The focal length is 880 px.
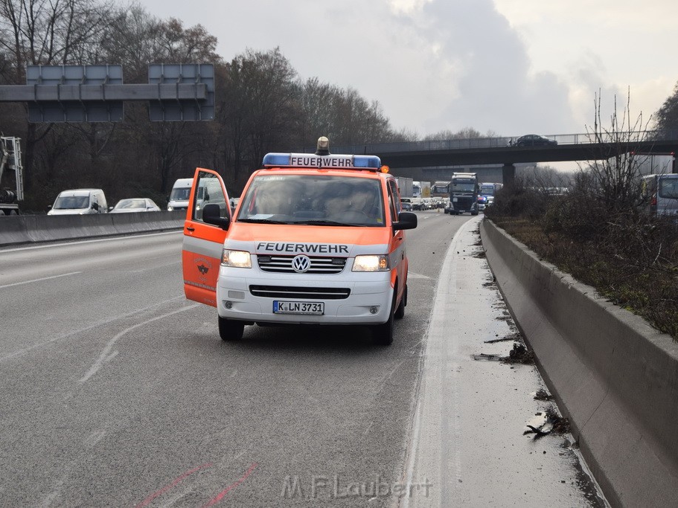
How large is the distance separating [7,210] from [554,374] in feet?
98.6

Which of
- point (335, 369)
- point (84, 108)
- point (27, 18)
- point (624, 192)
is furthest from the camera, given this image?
point (27, 18)

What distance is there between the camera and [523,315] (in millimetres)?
10484

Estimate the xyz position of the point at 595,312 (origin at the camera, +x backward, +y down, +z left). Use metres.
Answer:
(-6.26, 0.42, -1.83)

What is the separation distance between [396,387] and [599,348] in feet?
6.59

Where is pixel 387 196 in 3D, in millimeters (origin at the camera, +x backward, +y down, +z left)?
(-10179, -662, -559)

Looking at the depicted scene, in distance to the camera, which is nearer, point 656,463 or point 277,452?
point 656,463

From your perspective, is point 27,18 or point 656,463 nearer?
point 656,463

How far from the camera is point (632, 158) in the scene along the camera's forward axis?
15.2m

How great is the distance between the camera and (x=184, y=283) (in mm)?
10137

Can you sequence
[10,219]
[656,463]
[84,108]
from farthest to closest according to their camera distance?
[84,108], [10,219], [656,463]

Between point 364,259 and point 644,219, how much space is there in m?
5.45

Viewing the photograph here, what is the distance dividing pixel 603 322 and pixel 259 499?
2.69 metres

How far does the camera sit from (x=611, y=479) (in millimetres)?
4498

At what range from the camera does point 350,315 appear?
28.7 feet

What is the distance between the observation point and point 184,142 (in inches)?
3022

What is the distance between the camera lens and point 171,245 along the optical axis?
26600 mm

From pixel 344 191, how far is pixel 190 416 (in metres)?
4.41

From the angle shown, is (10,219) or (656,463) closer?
(656,463)

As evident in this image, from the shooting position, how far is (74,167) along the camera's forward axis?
64.9 metres

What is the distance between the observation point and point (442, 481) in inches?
192

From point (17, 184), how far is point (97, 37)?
32.6m

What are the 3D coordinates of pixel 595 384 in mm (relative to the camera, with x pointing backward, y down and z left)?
(-5739, 856, -1674)
